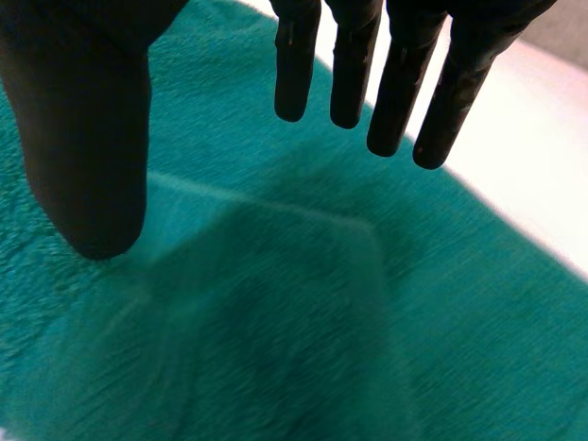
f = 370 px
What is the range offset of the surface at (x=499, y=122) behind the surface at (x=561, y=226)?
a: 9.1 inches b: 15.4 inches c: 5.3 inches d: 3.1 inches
d

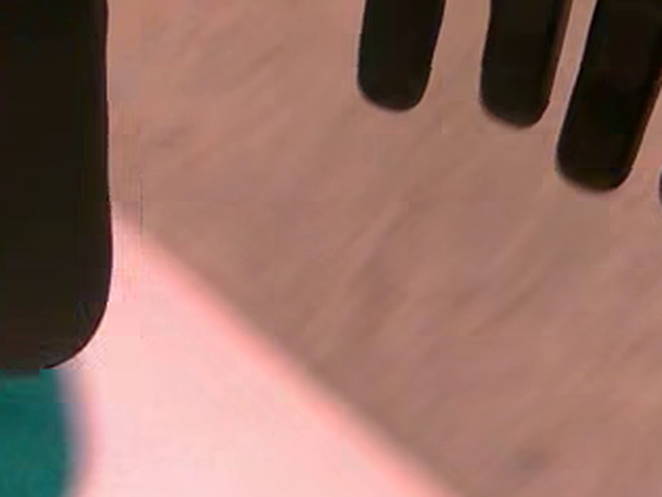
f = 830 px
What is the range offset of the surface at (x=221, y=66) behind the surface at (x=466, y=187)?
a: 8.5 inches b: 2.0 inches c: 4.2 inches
c

